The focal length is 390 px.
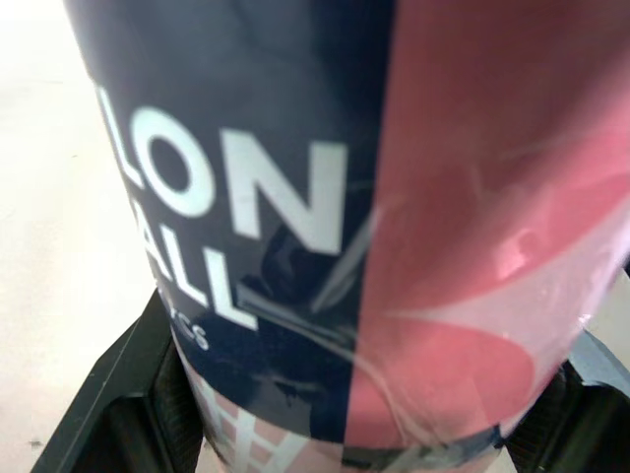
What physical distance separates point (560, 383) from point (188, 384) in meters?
0.062

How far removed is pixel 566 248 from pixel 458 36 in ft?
0.098

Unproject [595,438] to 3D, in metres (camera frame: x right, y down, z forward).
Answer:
(0.043, 0.031, 0.059)

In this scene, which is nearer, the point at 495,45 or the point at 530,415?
the point at 495,45

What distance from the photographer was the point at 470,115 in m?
0.036

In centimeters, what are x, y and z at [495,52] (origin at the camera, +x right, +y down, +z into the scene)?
(1.6, -1.6, 3.4)

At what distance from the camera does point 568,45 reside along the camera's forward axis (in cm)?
3.4

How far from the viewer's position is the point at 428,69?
0.112 ft

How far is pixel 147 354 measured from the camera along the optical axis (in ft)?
0.207

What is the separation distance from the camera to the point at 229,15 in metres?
0.034

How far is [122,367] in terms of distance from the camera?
0.061 m

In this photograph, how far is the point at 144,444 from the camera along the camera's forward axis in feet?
0.201

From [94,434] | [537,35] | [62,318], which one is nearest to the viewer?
[537,35]

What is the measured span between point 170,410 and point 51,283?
0.285 feet

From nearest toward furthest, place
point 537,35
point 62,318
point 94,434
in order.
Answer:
1. point 537,35
2. point 94,434
3. point 62,318

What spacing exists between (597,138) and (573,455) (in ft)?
0.168

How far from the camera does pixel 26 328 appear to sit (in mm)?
115

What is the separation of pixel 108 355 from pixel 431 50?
2.52 inches

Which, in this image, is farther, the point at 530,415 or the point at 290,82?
the point at 530,415

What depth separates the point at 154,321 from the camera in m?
0.069

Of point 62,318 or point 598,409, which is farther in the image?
point 62,318

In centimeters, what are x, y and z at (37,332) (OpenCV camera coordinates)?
(-8.2, 2.9, 11.4)

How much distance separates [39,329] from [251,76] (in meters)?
0.118
